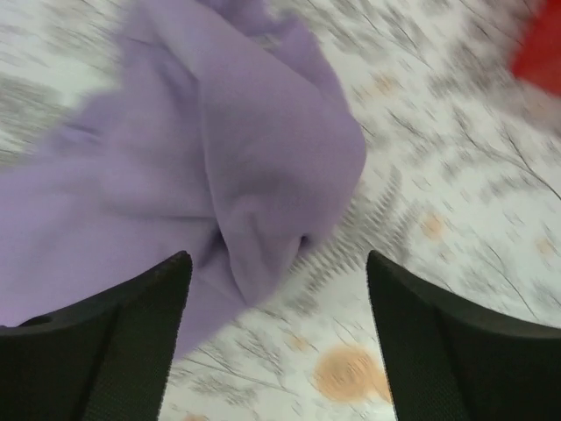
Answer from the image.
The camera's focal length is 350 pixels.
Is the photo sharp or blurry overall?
Somewhat blurry and soft
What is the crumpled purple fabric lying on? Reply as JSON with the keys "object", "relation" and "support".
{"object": "purple fabric", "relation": "on", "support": "floral-patterned surface"}
Along the viewing direction, how far away is the cloth at (219,175)? No need to be exact.
Approx. 200 millimeters.
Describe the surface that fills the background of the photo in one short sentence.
It is a pale surface printed with a floral pattern.
Estimate how far from the lens the surface at (66,385) is. No need to be exact.
Approx. 65 millimeters.
